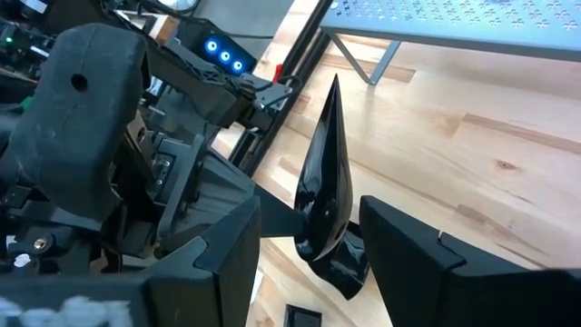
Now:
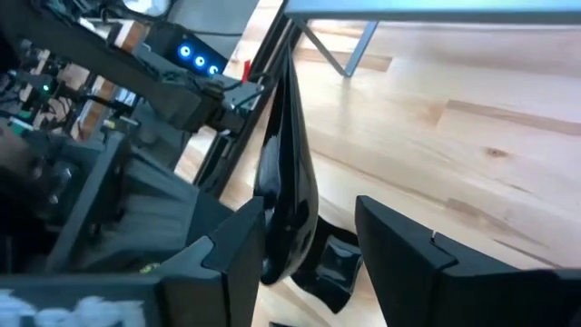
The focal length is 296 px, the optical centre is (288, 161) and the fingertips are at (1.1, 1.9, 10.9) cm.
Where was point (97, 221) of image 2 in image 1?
[185, 201]
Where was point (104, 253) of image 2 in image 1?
[189, 225]
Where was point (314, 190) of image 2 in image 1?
[350, 188]
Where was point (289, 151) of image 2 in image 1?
[332, 154]
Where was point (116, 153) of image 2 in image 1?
[199, 150]
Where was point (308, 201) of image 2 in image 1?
[345, 197]
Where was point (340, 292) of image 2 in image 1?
[353, 282]
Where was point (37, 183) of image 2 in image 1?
[152, 170]
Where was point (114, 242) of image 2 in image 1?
[195, 217]
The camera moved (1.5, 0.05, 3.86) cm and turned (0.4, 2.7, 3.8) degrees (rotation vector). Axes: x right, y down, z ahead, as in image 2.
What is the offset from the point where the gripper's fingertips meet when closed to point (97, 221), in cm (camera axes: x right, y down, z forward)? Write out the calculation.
Same point in image 1: (185, 201)
Lens distortion: small
Without the rotation = (185, 201) rotated by (-0.4, -2.7, -3.8) degrees = (172, 211)
Parallax in x = 172 - 97 = 75 px
Pixels from centre = 172 - 288 = -116 px
Depth = (focal length · move right - pixels from centre · move ahead) / parallax = (296 · 1.5 - (-116) · 3.86) / 75 = (444 - (-447.76)) / 75 = 891.76 / 75 = 11.9 cm
Right of the camera = (x - centre x) · depth / focal length = (97 - 288) · 11.9 / 296 = -7.7 cm
Down from the camera = (y - centre y) · depth / focal length = (221 - 161) · 11.9 / 296 = 2.4 cm
From the fingertips = (right, down, depth) - fingertips = (-7.7, 2.4, 11.9) - (1.1, 1.9, 10.9) = (-8.8, 0.5, 1.0) cm
Between the fingers? no
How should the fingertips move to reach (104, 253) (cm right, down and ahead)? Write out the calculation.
Same point in image 1: (189, 225)
Lens distortion: small
Without the rotation = (189, 225) rotated by (-0.4, -2.7, -3.8) degrees = (178, 235)
Parallax in x = 178 - 104 = 74 px
Pixels from centre = 178 - 288 = -110 px
Depth = (focal length · move right - pixels from centre · move ahead) / parallax = (296 · 1.5 - (-110) · 3.86) / 74 = (444 - (-424.6)) / 74 = 868.6 / 74 = 11.7 cm
Right of the camera = (x - centre x) · depth / focal length = (104 - 288) · 11.7 / 296 = -7.3 cm
Down from the camera = (y - centre y) · depth / focal length = (253 - 161) · 11.7 / 296 = 3.6 cm
From the fingertips = (right, down, depth) - fingertips = (-7.3, 3.6, 11.7) - (1.1, 1.9, 10.9) = (-8.4, 1.7, 0.8) cm
Between the fingers? no
